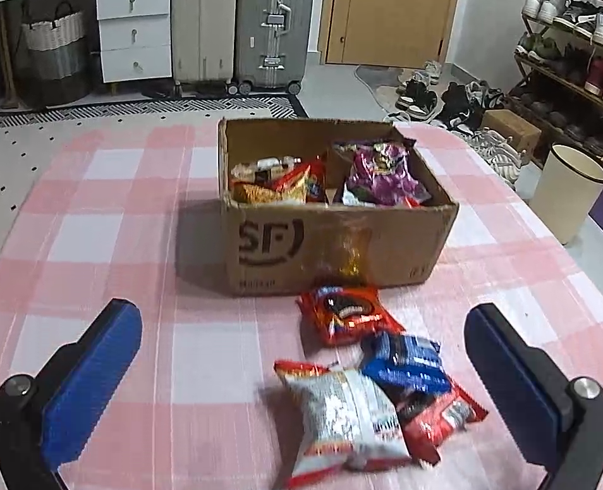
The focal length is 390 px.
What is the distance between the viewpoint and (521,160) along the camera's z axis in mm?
1835

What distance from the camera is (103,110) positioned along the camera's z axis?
1979mm

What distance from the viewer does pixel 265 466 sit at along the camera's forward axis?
28.3 cm

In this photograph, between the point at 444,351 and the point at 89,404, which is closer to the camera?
the point at 89,404

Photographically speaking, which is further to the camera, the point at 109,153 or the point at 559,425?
the point at 109,153

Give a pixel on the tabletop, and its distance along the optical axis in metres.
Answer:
(112, 200), 0.510 metres

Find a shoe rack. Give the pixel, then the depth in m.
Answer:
[592,48], 1.389 m

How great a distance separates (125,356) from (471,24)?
11.073 ft

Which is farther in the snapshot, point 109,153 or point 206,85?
point 206,85

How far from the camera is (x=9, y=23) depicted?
1.596m

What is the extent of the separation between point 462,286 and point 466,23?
10.087ft

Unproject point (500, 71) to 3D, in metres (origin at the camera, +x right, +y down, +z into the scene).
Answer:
(1.478, -1.237, 2.369)

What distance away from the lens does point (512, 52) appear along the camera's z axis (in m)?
2.202

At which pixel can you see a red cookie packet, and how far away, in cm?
(346,313), 38.1 cm

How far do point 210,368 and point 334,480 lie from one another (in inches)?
6.01

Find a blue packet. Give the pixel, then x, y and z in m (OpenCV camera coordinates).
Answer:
(406,361), at (0.093, 0.106, 0.329)

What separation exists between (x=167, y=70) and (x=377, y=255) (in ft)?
6.889

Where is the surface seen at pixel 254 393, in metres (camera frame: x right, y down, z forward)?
(-0.043, 0.137, 0.336)

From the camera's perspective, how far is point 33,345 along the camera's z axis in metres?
0.324

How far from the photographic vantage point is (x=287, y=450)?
0.974ft

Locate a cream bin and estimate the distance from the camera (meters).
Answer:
[567,190], 1.282 meters

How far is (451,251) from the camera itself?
50.6 centimetres

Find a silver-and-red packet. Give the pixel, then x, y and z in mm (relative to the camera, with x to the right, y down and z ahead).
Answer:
(346,418), at (34, 135, 278)
